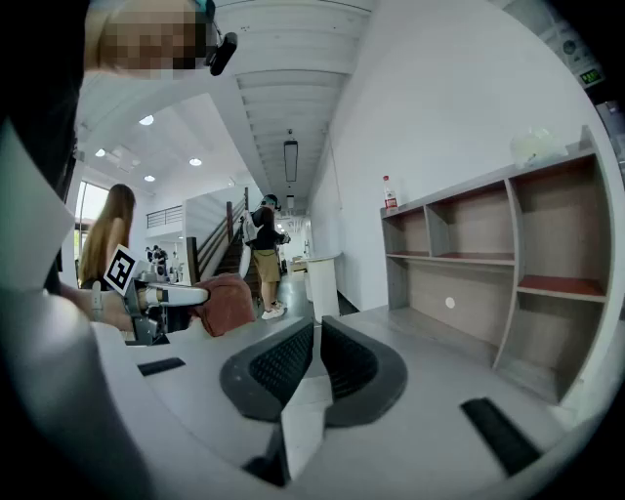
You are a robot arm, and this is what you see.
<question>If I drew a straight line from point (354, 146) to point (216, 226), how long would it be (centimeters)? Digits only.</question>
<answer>386.7</answer>
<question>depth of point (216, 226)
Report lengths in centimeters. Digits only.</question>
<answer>355.2</answer>
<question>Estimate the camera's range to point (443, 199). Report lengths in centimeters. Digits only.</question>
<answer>41.4</answer>
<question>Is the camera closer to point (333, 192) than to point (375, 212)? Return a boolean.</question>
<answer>False</answer>
